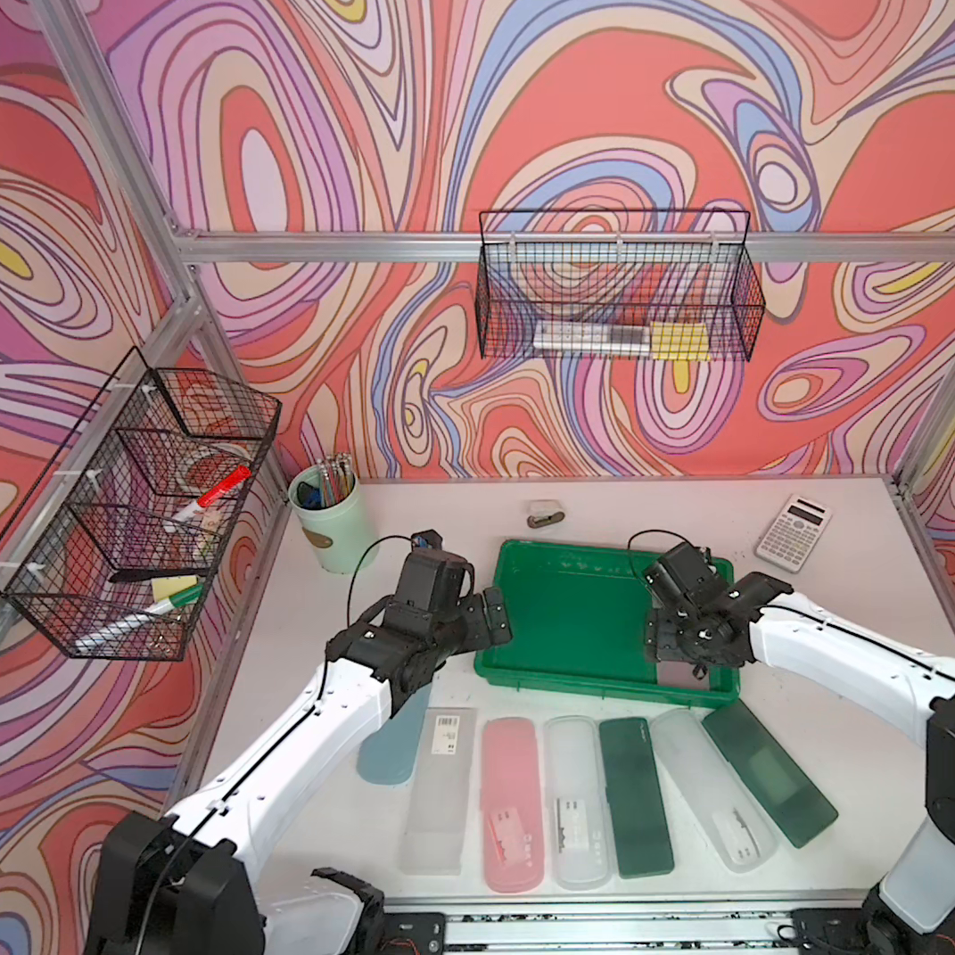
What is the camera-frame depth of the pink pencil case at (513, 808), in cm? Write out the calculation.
Opposite edges: (513, 719), (513, 897)
Physical span ≈ 22.2 cm
Apparent span = 897 - 719 = 178 px
Focal length ≈ 650 px
Depth = focal length · physical span / apparent span = 650 · 22.2 / 178 = 81.1 cm
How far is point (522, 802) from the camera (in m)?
0.844
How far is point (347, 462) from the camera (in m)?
1.004
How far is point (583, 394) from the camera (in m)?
1.134
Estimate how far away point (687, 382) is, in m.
1.121
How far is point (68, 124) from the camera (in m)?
0.742
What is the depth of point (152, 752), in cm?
88.1
